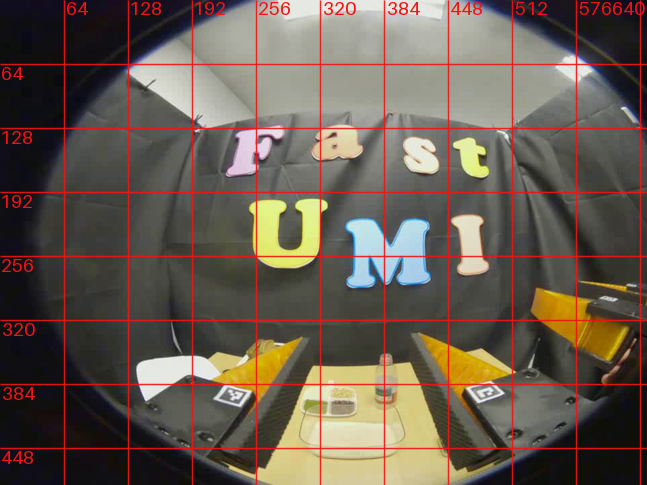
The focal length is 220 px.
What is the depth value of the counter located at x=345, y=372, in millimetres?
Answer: 716
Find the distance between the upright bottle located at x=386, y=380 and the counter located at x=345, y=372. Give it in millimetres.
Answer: 328
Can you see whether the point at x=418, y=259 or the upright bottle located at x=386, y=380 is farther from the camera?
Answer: point at x=418, y=259
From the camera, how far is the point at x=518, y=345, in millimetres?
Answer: 499
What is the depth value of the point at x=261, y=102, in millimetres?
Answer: 2097
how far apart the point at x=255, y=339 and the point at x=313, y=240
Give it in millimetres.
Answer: 608
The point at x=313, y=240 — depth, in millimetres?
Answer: 933
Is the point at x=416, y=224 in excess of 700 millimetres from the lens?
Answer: Yes
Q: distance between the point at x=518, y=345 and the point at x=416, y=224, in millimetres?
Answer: 783
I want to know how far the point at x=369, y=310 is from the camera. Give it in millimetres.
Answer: 872
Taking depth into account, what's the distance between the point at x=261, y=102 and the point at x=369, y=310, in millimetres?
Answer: 2847
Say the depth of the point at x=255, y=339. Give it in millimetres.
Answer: 899
